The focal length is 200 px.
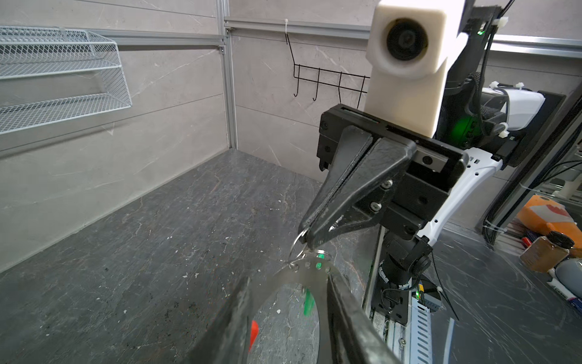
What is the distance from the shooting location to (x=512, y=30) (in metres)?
0.455

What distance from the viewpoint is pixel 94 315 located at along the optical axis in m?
0.391

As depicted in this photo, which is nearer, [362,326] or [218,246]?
[362,326]

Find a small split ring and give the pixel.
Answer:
(297,241)

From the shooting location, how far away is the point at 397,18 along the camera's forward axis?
3.61 inches

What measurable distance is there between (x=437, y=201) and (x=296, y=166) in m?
0.777

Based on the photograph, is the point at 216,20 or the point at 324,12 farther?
the point at 216,20

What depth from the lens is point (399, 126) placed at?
0.486ft

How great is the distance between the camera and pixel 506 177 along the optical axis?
56.3 cm

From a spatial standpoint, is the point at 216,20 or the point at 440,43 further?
the point at 216,20

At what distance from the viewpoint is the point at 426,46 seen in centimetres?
9.2

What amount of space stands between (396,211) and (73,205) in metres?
0.760

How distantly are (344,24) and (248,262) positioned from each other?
660mm

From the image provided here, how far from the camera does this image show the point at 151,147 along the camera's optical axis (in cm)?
67.5

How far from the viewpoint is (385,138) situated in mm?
132

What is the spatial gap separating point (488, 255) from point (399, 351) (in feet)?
1.345

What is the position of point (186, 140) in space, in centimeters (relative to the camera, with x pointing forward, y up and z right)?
(78.5, 11.5, -40.3)

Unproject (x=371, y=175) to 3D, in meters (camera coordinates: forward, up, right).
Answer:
(0.119, -0.002, 0.047)
